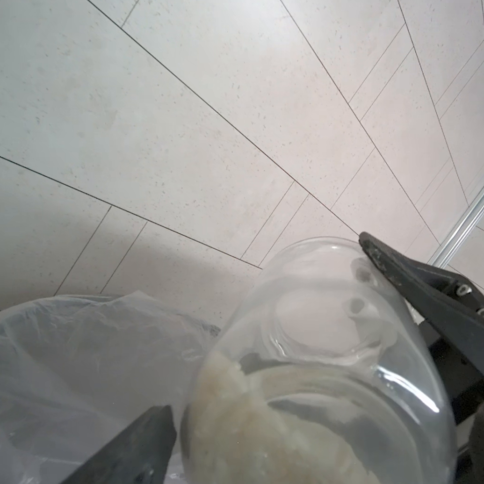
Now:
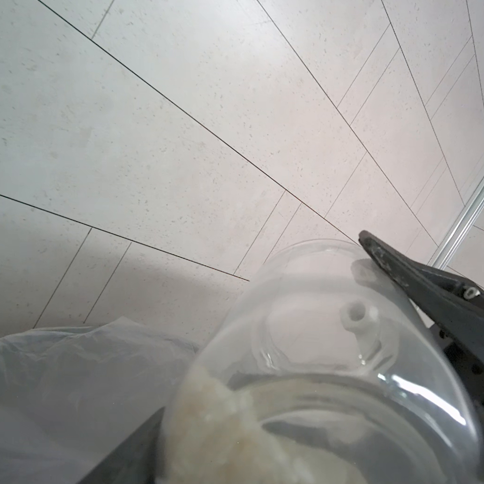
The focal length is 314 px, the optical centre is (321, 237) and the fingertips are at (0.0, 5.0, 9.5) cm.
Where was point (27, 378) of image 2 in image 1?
[57, 337]
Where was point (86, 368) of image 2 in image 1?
[107, 333]
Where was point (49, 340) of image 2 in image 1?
[75, 306]
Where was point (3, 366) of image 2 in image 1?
[37, 325]
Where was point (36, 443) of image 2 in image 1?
[64, 395]
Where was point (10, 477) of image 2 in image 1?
[40, 423]
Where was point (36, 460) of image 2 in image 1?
[66, 410]
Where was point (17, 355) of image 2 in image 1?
[48, 316]
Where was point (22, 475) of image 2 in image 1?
[49, 422]
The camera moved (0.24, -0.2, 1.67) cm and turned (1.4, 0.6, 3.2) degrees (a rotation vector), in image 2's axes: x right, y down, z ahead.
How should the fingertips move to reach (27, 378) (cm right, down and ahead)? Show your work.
In image 1: (57, 337)
Lens distortion: small
With the camera's turn undone = (57, 337) rotated by (-1.4, -0.6, -3.2) degrees = (55, 361)
Disparity in x = 55 - 27 = 28 px
Pixels from centre = 55 - 321 = -266 px
Depth = (focal length · move right - pixels from centre · move ahead) / disparity = (314 · 0.24 - (-266) · 1.67) / 28 = (75.36 - (-444.22)) / 28 = 519.58 / 28 = 18.6 cm
Right of the camera ≈ -17.5 cm
Down from the camera ≈ 7.8 cm
Offset = (right, down, depth) - fingertips = (-17.5, 7.8, 18.6) - (0.0, 5.0, 9.5) = (-17.5, 2.8, 9.1) cm
Would the fingertips close on that exact spot? no
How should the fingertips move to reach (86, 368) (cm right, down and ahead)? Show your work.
In image 1: (107, 333)
Lens distortion: small
With the camera's turn undone = (107, 333) rotated by (-1.4, -0.6, -3.2) degrees = (106, 354)
Disparity in x = 106 - 86 = 20 px
Pixels from centre = 106 - 321 = -215 px
Depth = (focal length · move right - pixels from centre · move ahead) / disparity = (314 · 0.24 - (-215) · 1.67) / 20 = (75.36 - (-359.05)) / 20 = 434.41 / 20 = 21.7 cm
Right of the camera ≈ -16.3 cm
Down from the camera ≈ 8.4 cm
Offset = (right, down, depth) - fingertips = (-16.3, 8.4, 21.7) - (0.0, 5.0, 9.5) = (-16.3, 3.4, 12.2) cm
Would the fingertips close on that exact spot? no
